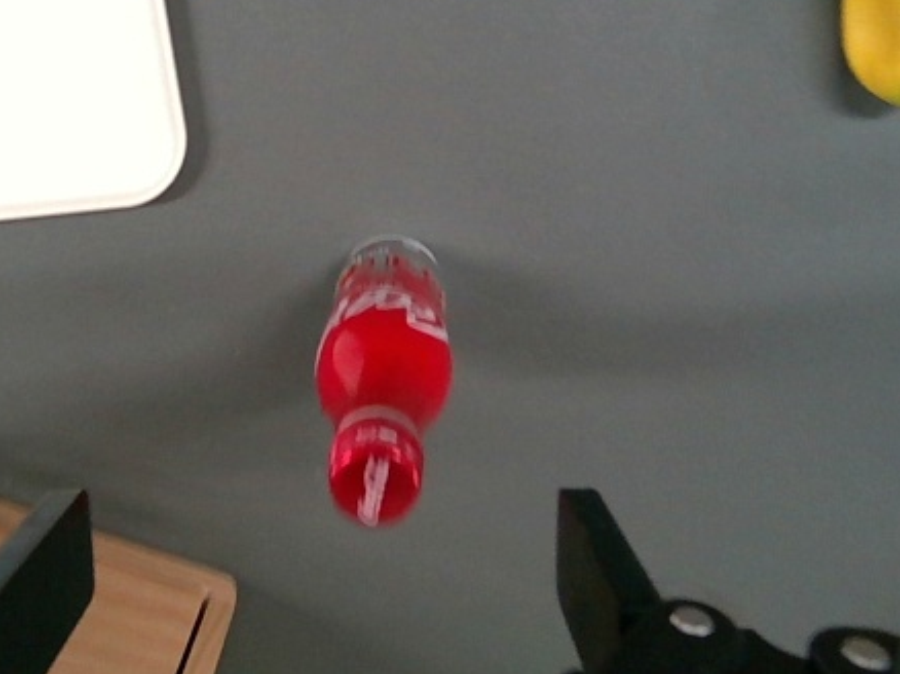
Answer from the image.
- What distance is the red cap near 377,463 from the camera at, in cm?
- 22.7 cm
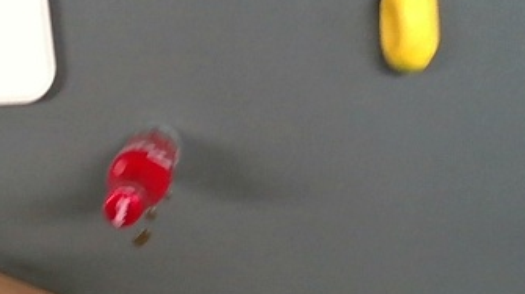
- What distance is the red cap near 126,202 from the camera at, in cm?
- 43.2 cm
